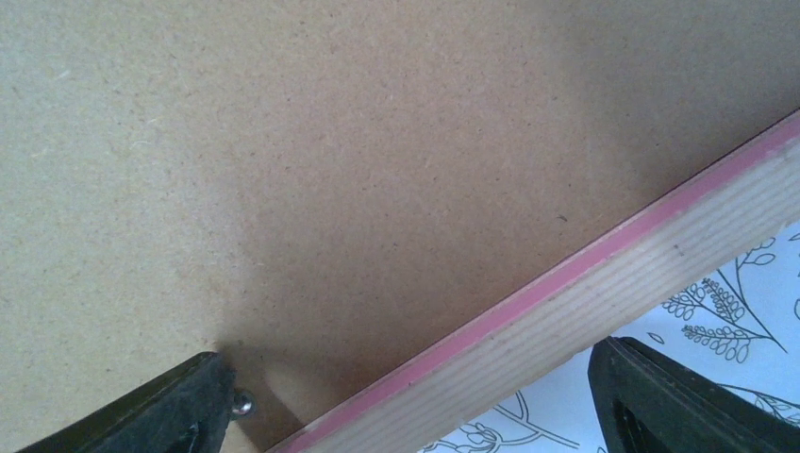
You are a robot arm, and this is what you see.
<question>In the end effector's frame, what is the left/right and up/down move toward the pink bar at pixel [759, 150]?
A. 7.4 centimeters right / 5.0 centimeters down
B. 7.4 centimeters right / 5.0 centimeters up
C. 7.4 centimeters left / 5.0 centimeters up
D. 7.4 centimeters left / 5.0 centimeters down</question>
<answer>B. 7.4 centimeters right / 5.0 centimeters up</answer>
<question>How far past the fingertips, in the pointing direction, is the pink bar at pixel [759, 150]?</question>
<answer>1.5 centimeters</answer>
